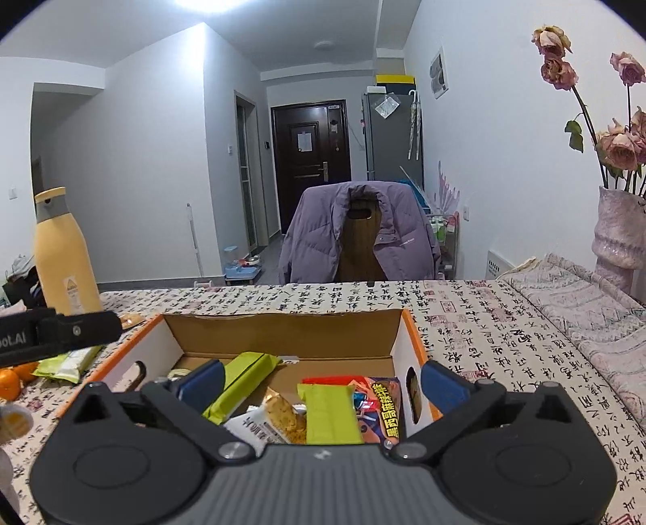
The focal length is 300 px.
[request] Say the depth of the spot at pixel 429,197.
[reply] It's roughly 256 cm from the lens.
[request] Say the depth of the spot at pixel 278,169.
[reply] It's roughly 450 cm from the lens.
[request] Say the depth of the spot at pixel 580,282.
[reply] It's roughly 47 cm from the lens.
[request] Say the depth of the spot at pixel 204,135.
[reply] It's roughly 233 cm from the lens.
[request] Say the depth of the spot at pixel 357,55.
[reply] It's roughly 327 cm from the lens.
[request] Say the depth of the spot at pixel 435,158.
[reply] It's roughly 226 cm from the lens.
